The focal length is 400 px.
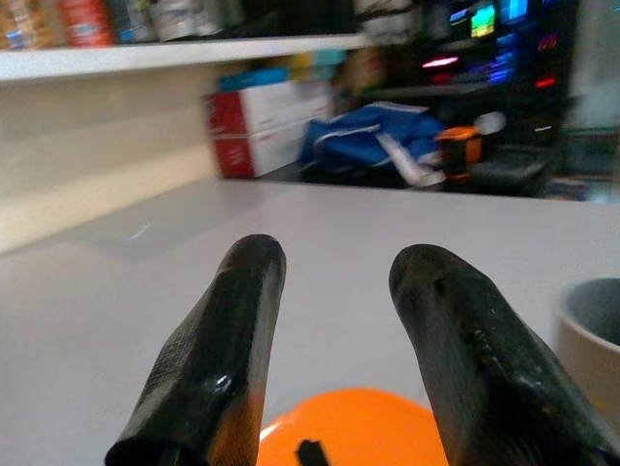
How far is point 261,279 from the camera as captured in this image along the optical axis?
77 millimetres

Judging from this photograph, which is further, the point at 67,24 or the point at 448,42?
the point at 448,42

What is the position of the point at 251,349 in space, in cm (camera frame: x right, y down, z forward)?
(-0.9, 1.8, 6.2)

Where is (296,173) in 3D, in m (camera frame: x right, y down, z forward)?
(-0.032, -0.139, 0.921)

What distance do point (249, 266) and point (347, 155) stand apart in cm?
75.3

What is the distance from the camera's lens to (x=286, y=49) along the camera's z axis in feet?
2.908

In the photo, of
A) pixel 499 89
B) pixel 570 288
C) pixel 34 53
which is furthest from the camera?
pixel 499 89

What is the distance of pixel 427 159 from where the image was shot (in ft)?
2.595

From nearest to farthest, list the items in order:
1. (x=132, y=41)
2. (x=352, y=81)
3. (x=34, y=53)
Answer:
(x=34, y=53) < (x=132, y=41) < (x=352, y=81)

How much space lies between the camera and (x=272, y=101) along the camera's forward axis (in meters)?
0.929

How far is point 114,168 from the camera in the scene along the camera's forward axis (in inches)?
32.71

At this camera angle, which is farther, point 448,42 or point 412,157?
point 448,42

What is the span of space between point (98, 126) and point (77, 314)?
487 mm

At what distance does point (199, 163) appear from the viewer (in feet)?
3.166

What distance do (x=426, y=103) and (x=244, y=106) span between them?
17.21 inches

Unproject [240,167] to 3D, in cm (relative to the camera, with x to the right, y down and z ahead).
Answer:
(-16.6, -15.7, 95.1)

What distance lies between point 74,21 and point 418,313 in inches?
30.20

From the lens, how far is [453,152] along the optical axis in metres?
0.726

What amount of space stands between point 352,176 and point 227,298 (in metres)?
0.791

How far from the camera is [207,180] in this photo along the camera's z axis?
3.167 feet

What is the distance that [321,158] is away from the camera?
0.861 meters

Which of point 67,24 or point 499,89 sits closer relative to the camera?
point 67,24

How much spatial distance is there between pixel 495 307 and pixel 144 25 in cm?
86.6
